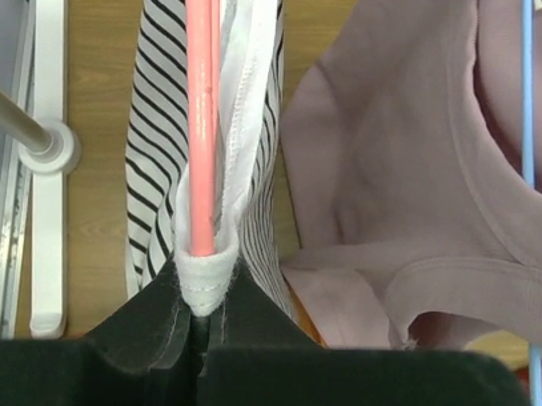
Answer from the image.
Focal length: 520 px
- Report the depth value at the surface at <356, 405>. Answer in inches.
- 1.3 inches.
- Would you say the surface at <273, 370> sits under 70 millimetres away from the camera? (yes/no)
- Yes.
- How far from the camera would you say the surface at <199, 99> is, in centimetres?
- 9.1 centimetres.
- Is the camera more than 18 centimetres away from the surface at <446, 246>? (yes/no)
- Yes.
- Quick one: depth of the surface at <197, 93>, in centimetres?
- 9.1 centimetres.
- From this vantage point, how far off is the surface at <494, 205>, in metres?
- 0.200 metres.
